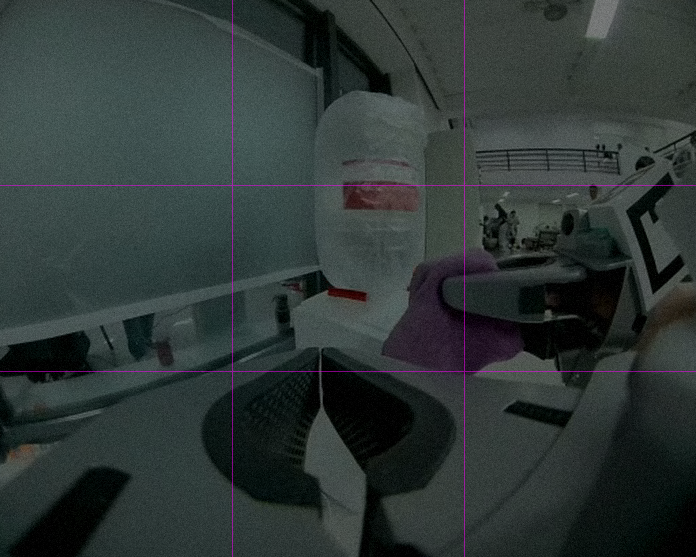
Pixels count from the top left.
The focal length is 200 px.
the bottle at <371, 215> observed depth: 37.7 centimetres
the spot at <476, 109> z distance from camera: 208.9 centimetres
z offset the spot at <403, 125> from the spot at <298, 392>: 25.3 centimetres
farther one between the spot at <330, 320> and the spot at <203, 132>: the spot at <203, 132>
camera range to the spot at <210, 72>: 44.5 centimetres
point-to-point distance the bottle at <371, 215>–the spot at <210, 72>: 87.7 centimetres
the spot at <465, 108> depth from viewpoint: 215.3 centimetres
